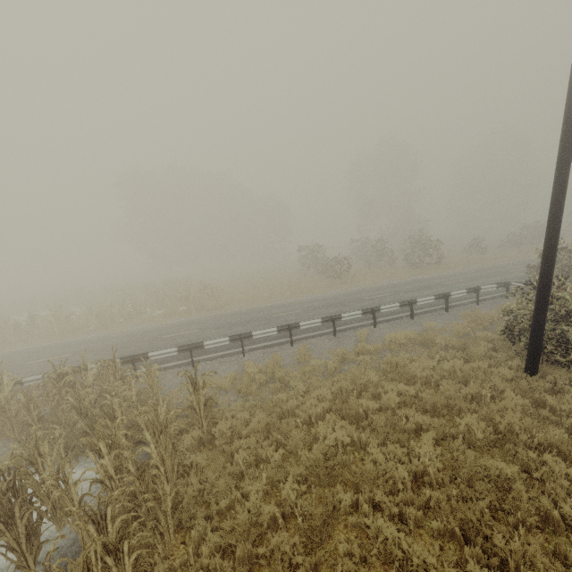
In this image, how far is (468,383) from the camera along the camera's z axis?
319 inches

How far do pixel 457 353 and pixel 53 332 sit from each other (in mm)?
23265

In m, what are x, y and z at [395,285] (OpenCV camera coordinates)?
(7.85, -0.03, 20.50)

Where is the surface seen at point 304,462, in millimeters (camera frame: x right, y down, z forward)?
(342, 3291, 5332)

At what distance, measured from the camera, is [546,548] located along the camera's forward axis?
3.98 metres

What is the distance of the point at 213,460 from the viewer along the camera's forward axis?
653 cm

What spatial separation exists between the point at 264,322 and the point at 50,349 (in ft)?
37.2

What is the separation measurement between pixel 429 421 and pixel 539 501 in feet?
6.57

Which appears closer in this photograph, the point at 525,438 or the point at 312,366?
the point at 525,438

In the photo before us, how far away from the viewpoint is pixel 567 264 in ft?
46.2

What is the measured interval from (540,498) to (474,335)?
7613 millimetres

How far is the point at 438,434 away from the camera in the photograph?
20.7 ft

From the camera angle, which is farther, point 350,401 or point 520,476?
point 350,401

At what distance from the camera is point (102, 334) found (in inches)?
666

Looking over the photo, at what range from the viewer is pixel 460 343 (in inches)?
379

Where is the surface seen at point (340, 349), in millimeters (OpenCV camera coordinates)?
(1994, 2318, 10375)

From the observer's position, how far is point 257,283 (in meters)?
30.1

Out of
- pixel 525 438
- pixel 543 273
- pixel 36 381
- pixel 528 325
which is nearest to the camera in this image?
pixel 525 438

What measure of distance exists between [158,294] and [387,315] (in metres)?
20.0

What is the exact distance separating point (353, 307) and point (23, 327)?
75.0ft

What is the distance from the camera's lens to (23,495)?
15.7ft

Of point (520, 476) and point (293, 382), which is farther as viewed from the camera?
point (293, 382)

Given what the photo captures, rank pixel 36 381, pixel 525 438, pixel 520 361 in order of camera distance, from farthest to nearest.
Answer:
pixel 36 381 > pixel 520 361 > pixel 525 438
